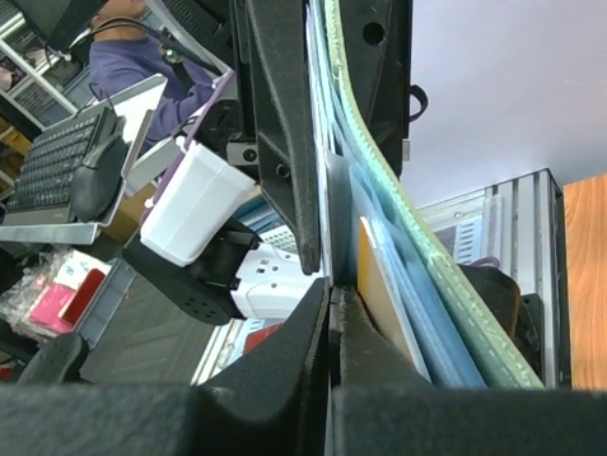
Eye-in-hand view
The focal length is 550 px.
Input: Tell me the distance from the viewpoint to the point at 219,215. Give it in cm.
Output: approx. 43.8 cm
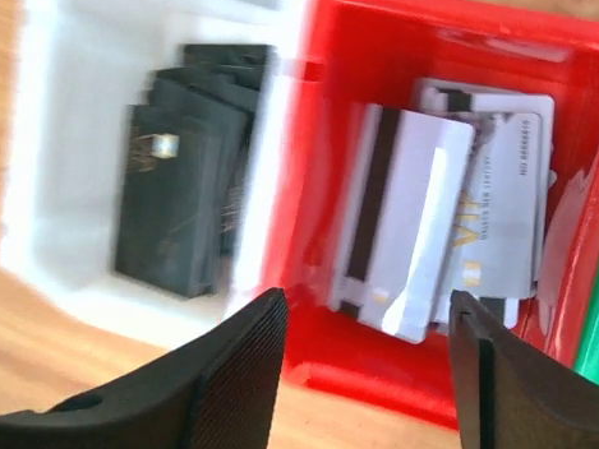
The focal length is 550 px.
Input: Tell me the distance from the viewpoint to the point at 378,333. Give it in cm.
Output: approx. 27.0 cm
